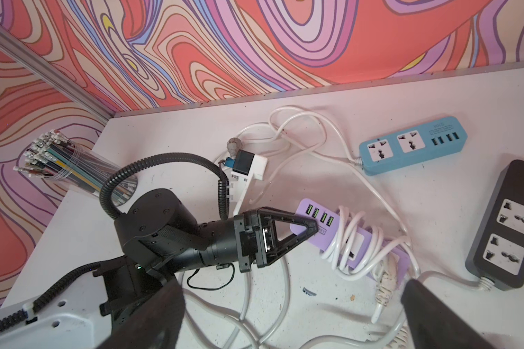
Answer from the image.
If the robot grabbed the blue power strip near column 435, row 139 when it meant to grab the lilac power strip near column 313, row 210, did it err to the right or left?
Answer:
right
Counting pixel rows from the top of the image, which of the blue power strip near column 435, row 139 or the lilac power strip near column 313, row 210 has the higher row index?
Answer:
the lilac power strip
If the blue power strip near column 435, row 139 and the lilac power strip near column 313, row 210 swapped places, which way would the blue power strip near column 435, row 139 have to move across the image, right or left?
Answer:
left
